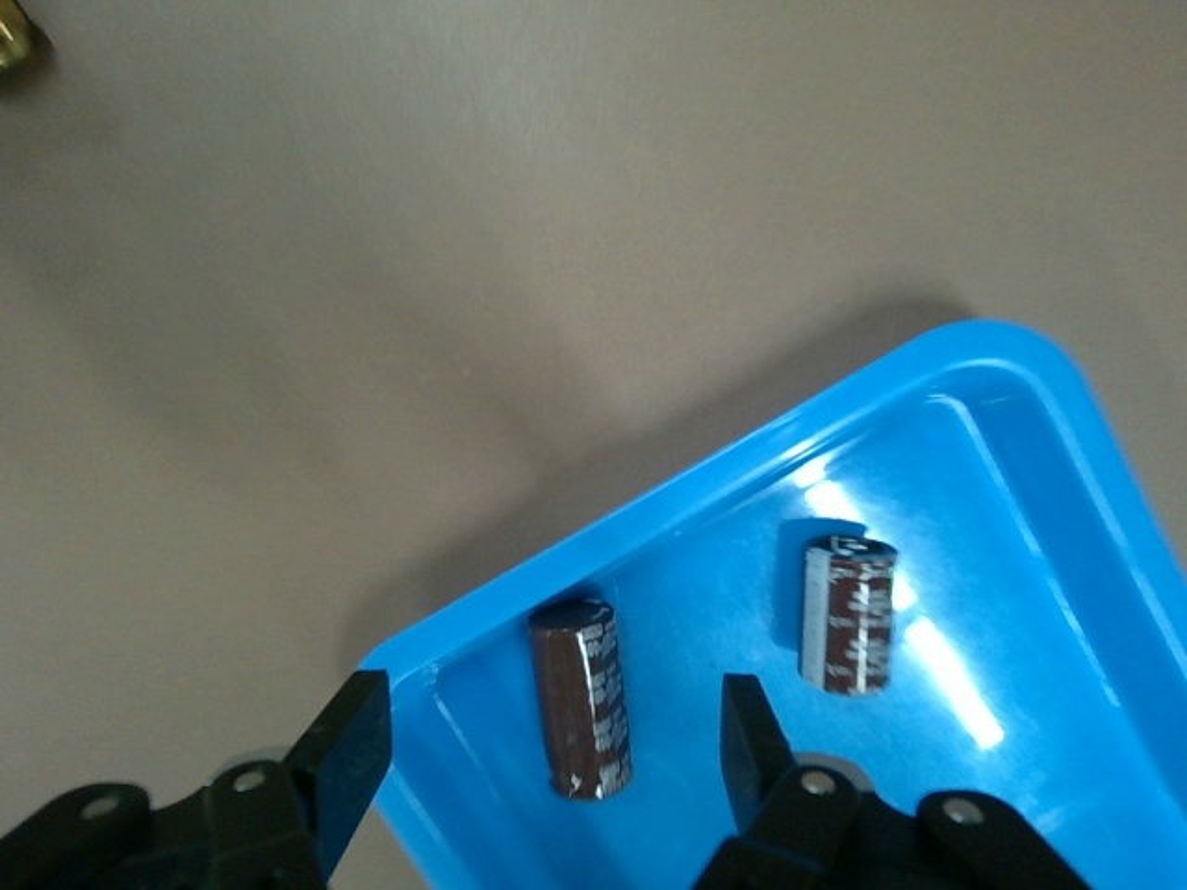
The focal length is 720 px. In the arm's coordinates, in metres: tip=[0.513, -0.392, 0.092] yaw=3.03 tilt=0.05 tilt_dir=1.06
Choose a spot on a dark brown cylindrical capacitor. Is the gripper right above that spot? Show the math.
Dark brown cylindrical capacitor: pixel (575, 635)
Going straight down, the gripper lands at: (570, 622)
Error right in the image ≈ 0.001 m
Error up in the image ≈ -0.003 m
Image right, in the arm's axes = (cos(yaw), sin(yaw)) = (cos(3.03), sin(3.03)) = (-0.994, 0.111)
Image up, in the arm's axes = (-sin(yaw), cos(yaw)) = (-0.111, -0.994)
Move = error right × image right + error up × image up = 0.001 × (-0.994, 0.111) + (-0.003) × (-0.111, -0.994) = (-0.001, 0.003) m
Target = tip + move = (0.513, -0.392) + (-0.001, 0.003) = (0.512, -0.389) m
Distance to move = √((-0.001)² + 0.003²) = 0.003 m
Lined up (within 0.02 m)? 0.003 < 0.02, so yes
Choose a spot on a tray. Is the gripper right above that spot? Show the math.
Tray: pixel (1035, 694)
Going straight down, the gripper lands at: (570, 622)
Error right in the image ≈ 0.164 m
Error up in the image ≈ -0.040 m
Image right, in the arm's axes = (cos(yaw), sin(yaw)) = (cos(3.03), sin(3.03)) = (-0.994, 0.111)
Image up, in the arm's axes = (-sin(yaw), cos(yaw)) = (-0.111, -0.994)
Move = error right × image right + error up × image up = 0.164 × (-0.994, 0.111) + (-0.040) × (-0.111, -0.994) = (-0.159, 0.058) m
Target = tip + move = (0.513, -0.392) + (-0.159, 0.058) = (0.354, -0.334) m
Distance to move = √((-0.159)² + 0.058²) = 0.169 m
Lined up (within 0.02 m)? 0.169 ≥ 0.02, so no
